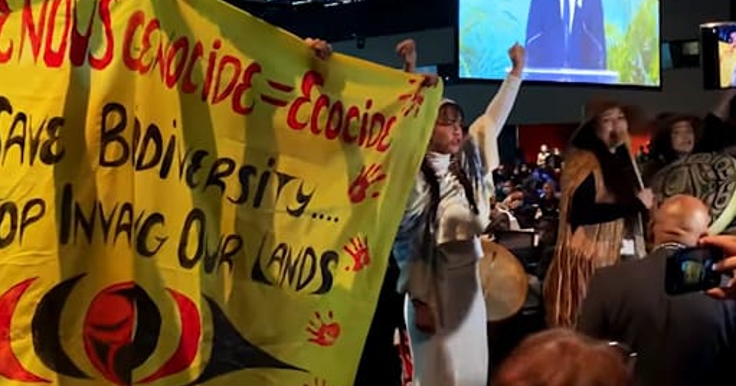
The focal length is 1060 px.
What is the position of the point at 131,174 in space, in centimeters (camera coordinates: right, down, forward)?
(-56, -4, 247)

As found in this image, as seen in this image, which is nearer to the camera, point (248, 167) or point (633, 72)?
point (248, 167)

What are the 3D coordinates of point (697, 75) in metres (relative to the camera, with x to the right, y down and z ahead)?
(4.88, -1.74, 15.93)

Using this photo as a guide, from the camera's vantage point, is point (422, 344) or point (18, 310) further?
point (422, 344)

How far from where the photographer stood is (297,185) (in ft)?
9.46

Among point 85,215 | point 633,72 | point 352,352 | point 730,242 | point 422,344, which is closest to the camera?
point 730,242

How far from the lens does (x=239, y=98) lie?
275cm

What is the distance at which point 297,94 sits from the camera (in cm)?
292

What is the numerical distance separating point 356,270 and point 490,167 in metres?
1.31

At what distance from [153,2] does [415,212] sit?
1.68 m

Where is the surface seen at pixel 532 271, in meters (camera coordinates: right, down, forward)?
(0.99, 0.47, 6.43)

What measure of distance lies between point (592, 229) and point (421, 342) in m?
1.27

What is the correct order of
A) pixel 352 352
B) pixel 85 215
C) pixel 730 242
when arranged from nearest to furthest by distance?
pixel 730 242, pixel 85 215, pixel 352 352

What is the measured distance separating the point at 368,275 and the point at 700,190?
9.28ft

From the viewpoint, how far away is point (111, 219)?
2.44 metres

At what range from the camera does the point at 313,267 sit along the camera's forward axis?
2.91 metres

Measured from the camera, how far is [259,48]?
9.25 ft

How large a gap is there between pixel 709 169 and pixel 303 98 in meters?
3.13

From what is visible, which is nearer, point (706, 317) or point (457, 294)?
point (706, 317)

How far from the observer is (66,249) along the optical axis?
2.38 metres

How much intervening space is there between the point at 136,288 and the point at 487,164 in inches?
79.2

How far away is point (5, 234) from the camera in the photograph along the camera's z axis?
2292 mm

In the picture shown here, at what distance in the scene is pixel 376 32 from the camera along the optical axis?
18.1 metres
